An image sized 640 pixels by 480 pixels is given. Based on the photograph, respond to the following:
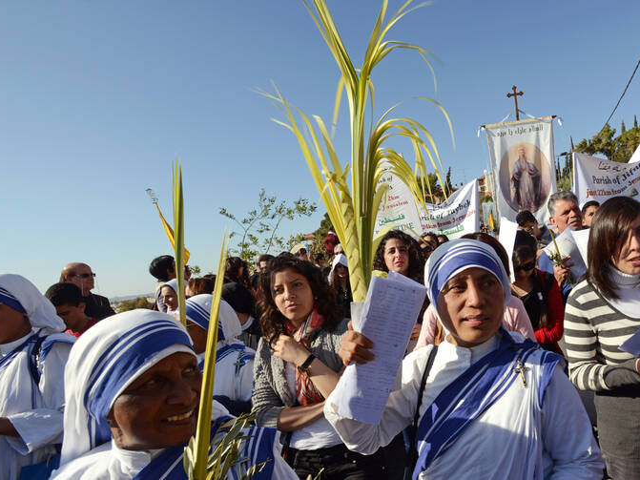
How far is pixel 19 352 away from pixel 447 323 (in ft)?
7.92

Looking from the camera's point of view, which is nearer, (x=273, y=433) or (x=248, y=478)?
(x=248, y=478)

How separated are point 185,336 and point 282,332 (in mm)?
1362

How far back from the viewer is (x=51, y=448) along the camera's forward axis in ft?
7.41

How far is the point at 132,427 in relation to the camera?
1.31 metres

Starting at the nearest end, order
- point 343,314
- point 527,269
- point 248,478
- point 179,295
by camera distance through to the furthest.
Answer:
point 248,478, point 179,295, point 343,314, point 527,269

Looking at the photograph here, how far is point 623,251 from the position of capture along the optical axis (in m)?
2.22

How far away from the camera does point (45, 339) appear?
2.48 m

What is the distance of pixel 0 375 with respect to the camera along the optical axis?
2361mm

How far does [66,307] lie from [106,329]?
8.90 feet

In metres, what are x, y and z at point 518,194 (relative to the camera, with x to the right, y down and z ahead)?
(4.48, -1.03, 9.31)

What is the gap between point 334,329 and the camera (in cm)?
264

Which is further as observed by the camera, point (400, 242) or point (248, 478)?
point (400, 242)

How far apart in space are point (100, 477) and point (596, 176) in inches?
336

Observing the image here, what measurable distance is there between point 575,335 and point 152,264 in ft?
16.5

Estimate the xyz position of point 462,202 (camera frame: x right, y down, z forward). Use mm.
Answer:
(2722, -712, 7902)

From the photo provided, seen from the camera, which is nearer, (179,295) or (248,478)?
(248,478)

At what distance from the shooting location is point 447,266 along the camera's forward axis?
5.73 ft

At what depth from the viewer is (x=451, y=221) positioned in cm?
809

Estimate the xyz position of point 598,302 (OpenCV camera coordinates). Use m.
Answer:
(1.51, 0.34, 2.23)

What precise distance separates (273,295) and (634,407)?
2.14 meters

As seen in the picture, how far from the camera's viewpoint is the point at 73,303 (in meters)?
3.70

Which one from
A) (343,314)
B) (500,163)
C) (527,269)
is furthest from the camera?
(500,163)
